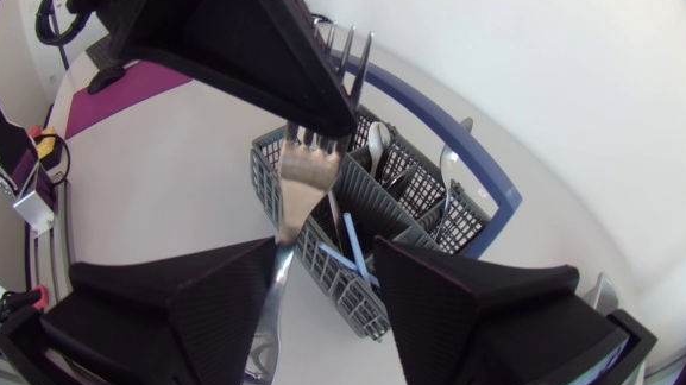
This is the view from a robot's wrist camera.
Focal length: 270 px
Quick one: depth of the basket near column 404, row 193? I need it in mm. 310 mm.
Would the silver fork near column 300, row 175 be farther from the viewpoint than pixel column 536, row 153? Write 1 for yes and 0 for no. 0
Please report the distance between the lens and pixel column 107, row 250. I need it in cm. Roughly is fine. 26 cm.
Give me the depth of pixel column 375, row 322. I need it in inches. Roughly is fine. 8 in.
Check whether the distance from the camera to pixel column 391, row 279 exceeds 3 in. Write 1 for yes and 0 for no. 1
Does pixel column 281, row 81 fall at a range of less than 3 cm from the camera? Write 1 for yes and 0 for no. 0
